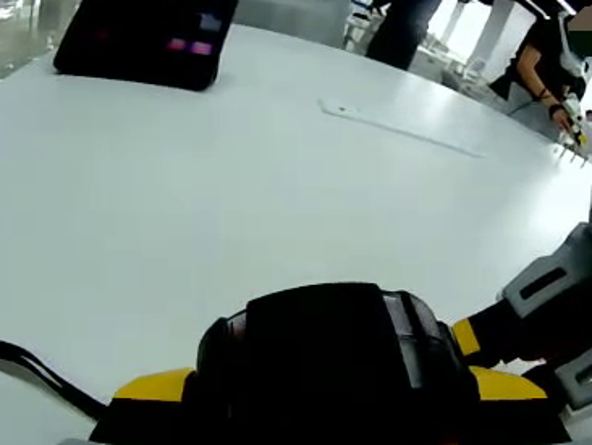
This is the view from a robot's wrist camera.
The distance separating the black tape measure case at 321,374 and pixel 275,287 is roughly 5 inches.
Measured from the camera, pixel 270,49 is 27 inches away.
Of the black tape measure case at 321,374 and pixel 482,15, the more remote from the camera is pixel 482,15.
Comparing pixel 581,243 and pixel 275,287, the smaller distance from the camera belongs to pixel 581,243.
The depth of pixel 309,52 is 31 inches.
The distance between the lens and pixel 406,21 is 69 inches.
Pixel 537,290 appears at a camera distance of 5 inches.
